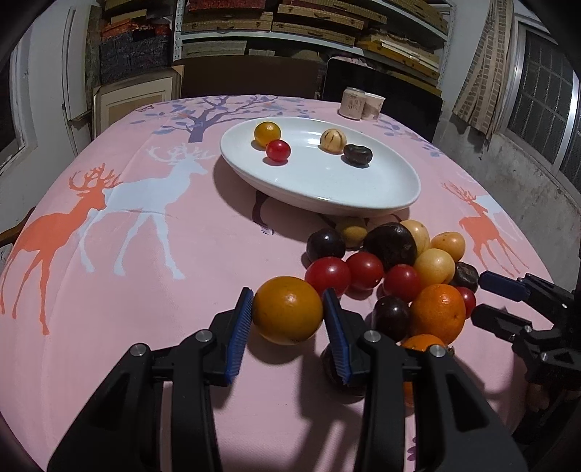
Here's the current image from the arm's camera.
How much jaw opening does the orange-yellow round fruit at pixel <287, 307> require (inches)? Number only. 1.4
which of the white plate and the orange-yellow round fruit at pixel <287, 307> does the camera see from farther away white plate
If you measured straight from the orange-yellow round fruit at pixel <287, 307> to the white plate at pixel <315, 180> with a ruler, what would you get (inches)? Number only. 7.1
